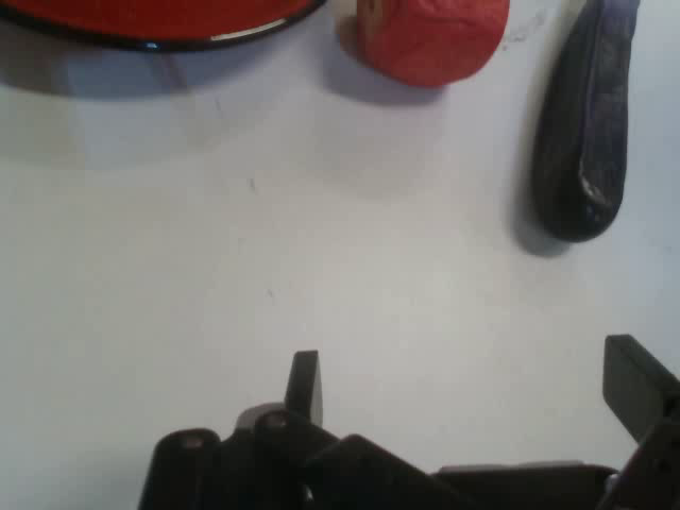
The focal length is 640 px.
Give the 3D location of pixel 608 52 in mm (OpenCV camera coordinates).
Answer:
(144, -109, 349)

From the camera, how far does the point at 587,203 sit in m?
0.313

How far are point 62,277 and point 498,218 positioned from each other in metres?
0.209

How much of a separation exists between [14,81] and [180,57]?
0.069 metres

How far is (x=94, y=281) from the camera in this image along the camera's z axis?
25.1cm

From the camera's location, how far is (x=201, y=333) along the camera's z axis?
26.0 centimetres

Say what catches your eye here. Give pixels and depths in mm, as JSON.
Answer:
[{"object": "red apple-like toy", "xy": [431, 37], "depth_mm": 291}, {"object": "purple eggplant", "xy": [582, 137], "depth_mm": 322}, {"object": "red plate", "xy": [160, 20], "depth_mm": 257}]

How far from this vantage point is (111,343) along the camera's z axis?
0.809ft

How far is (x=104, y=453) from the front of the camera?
0.236m

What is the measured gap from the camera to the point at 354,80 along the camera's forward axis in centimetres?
32.5

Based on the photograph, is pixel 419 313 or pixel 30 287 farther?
pixel 419 313

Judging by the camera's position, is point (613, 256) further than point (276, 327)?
Yes

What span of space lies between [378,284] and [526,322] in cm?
8.1

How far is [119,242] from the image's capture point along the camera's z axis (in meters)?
0.258

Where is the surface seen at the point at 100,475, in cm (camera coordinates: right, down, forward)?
(-8.6, 8.0, 23.3)

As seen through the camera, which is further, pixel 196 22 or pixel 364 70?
pixel 364 70

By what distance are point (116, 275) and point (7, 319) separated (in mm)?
40

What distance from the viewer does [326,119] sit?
0.312 metres
